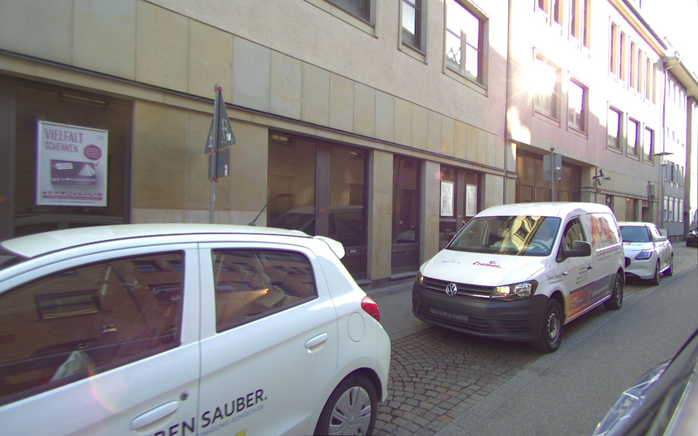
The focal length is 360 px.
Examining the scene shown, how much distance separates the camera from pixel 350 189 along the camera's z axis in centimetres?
689

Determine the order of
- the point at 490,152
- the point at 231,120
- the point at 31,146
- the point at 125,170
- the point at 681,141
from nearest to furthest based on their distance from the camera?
the point at 31,146 < the point at 125,170 < the point at 231,120 < the point at 490,152 < the point at 681,141

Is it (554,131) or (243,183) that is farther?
(554,131)

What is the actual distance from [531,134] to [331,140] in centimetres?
868

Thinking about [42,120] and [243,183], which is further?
[243,183]

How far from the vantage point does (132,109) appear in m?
4.40

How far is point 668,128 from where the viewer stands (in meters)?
23.6

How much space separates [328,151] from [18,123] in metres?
4.15

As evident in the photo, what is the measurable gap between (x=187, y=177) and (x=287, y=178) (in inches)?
62.8

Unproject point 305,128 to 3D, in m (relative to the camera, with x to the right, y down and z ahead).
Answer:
(-0.64, -1.37, 6.04)

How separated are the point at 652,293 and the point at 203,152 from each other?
8.78 meters

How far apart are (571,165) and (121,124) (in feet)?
55.4

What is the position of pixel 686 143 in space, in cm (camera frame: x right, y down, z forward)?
(2607, -514, 2751)

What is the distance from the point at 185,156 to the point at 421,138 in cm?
530

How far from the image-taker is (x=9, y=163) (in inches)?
145

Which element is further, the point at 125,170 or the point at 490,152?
the point at 490,152

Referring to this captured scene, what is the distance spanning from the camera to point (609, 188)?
17.5 metres

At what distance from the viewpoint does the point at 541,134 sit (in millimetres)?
12647

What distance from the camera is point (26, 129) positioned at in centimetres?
377

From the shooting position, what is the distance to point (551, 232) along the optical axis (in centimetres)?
539

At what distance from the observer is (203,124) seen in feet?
16.1

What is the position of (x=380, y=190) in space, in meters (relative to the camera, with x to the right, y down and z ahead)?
(0.75, -0.46, 7.36)

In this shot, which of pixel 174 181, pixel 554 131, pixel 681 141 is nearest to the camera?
pixel 174 181
